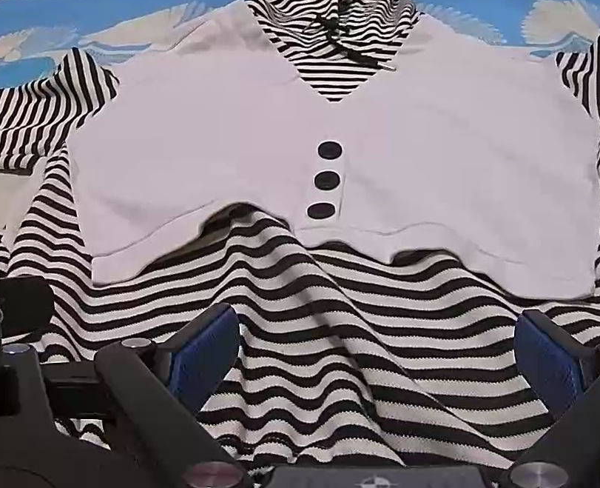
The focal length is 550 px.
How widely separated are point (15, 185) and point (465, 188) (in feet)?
1.328

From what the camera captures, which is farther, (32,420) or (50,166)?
(50,166)

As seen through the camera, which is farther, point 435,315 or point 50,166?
point 50,166

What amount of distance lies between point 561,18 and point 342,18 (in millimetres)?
299

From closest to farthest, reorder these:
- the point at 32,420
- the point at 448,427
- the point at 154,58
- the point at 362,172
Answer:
the point at 32,420 → the point at 448,427 → the point at 362,172 → the point at 154,58

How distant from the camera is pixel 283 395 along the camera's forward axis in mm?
287

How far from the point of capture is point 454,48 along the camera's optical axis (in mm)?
572

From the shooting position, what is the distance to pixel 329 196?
0.410 m

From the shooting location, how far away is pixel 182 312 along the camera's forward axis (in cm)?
33.7

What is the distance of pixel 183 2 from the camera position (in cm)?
80.0

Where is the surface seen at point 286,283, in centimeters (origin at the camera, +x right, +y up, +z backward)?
(-0.8, -2.4, -32.8)

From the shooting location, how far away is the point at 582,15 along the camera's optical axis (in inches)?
25.41

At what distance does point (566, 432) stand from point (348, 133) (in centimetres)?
42.4

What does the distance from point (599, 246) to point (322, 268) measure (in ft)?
0.604

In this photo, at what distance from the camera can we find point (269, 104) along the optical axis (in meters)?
0.523

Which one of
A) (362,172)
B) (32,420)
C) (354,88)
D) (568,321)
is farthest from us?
(354,88)

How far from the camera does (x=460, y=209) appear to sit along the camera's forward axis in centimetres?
38.1

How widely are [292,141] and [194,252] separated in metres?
0.153

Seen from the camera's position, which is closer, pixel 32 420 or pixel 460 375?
pixel 32 420

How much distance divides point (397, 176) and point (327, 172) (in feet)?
0.183

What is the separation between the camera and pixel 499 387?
266mm

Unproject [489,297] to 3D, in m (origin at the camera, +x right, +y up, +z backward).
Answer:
(0.107, -0.032, -0.302)

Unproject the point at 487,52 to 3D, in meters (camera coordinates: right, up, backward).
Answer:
(0.204, 0.210, -0.558)
